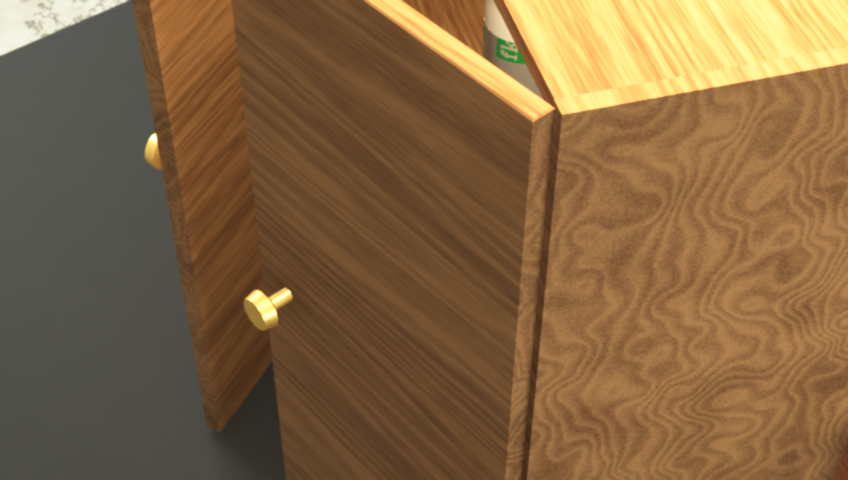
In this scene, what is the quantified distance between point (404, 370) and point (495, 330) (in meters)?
0.129

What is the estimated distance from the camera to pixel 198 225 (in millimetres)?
1076

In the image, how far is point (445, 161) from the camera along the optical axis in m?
0.719

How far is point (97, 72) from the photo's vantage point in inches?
62.37

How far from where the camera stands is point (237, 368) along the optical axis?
1.231 meters

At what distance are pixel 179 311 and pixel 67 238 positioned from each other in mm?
153

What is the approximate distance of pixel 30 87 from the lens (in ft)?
5.139

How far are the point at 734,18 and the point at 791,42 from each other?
30 mm

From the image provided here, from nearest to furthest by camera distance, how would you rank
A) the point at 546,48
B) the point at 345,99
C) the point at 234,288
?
the point at 546,48, the point at 345,99, the point at 234,288

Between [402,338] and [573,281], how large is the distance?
16.1 centimetres

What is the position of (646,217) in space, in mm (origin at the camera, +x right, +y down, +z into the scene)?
(110, -11, 710)

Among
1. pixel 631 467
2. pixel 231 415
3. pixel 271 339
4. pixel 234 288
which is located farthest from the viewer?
pixel 231 415

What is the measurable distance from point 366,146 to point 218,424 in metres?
0.525

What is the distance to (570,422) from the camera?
0.819m

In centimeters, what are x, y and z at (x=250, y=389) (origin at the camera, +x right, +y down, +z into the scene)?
(-15.3, 13.2, 127.2)

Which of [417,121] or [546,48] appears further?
[417,121]

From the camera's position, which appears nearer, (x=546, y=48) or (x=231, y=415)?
(x=546, y=48)

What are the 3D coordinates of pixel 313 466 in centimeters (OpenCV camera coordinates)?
(-8.4, 17.2, 109.2)

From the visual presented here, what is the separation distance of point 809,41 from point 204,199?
0.525 metres

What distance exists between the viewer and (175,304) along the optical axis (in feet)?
4.428

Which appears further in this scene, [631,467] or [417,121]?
[631,467]

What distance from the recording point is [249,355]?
1245 millimetres

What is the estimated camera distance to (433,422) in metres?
0.883
